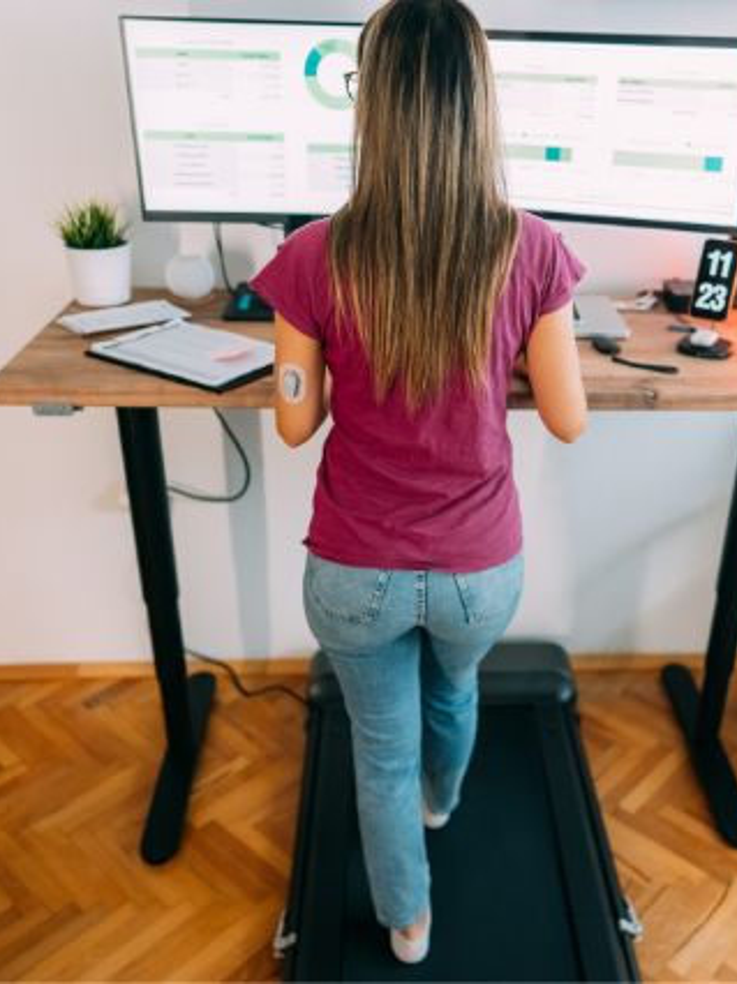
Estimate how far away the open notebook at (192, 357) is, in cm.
164.6
